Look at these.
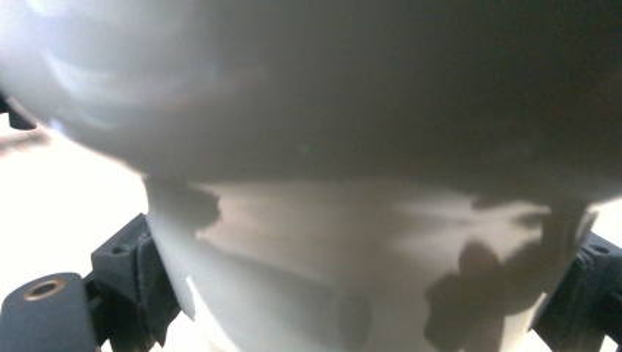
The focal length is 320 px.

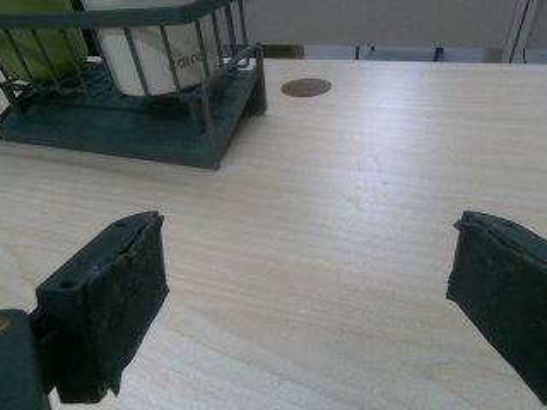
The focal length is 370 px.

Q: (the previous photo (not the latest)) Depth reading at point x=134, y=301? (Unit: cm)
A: 6.7
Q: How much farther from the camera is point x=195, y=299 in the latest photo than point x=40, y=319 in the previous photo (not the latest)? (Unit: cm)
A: 11.8
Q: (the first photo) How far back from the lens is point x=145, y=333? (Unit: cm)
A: 6.9
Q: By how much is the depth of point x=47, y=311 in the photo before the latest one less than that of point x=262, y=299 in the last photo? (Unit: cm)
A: 11.3
